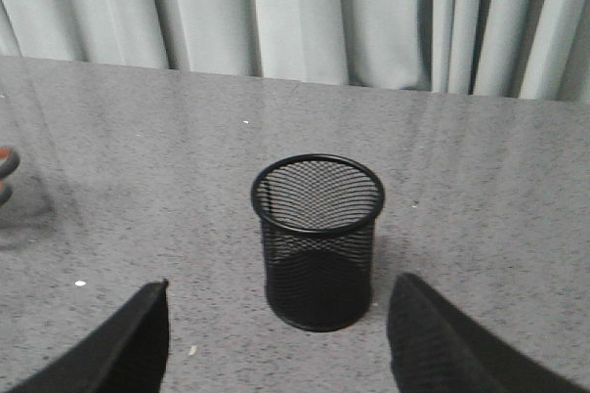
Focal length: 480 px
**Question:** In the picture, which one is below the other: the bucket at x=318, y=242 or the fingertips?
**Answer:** The fingertips

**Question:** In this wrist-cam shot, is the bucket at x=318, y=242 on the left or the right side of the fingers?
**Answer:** Right

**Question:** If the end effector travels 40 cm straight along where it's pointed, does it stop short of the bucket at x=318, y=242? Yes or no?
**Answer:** No

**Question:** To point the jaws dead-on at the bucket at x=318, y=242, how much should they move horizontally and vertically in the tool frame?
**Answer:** Right: 2.5 cm, down: 6.9 cm

